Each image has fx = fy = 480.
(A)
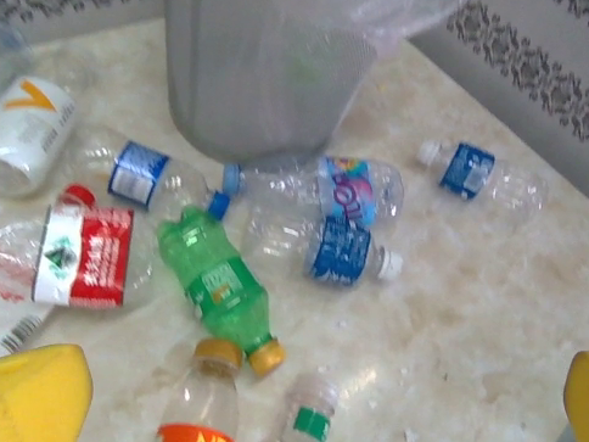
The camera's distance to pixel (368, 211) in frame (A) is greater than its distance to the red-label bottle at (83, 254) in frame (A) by 0.11 m.
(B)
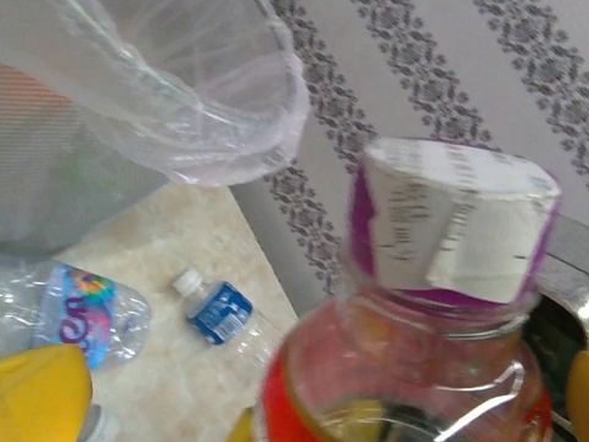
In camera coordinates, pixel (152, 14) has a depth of 0.48 m.
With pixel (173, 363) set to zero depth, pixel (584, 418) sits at -0.45 m.
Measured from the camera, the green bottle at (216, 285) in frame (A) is 0.41 m away.
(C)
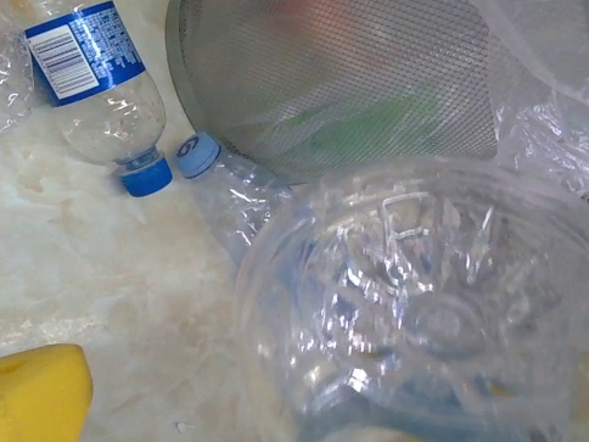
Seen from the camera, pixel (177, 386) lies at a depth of 0.34 m.
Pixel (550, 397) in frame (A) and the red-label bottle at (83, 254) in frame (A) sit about 0.47 m from each other.
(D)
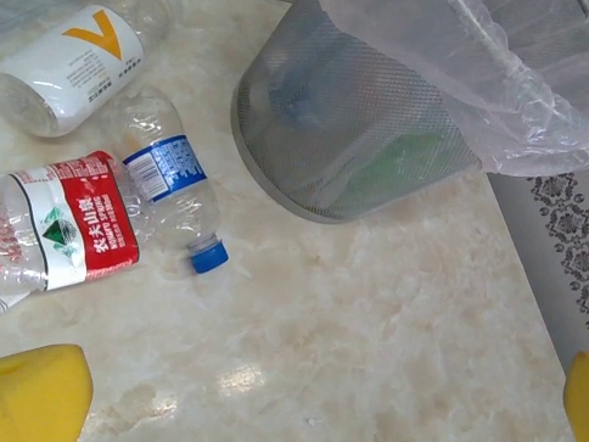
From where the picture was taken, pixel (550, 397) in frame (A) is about 0.48 m away.
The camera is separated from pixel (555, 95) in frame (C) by 0.21 m.
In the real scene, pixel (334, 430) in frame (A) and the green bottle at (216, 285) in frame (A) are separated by 0.16 m, point to point.
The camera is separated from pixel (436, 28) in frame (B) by 0.62 m.
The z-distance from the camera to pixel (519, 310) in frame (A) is 0.53 m.
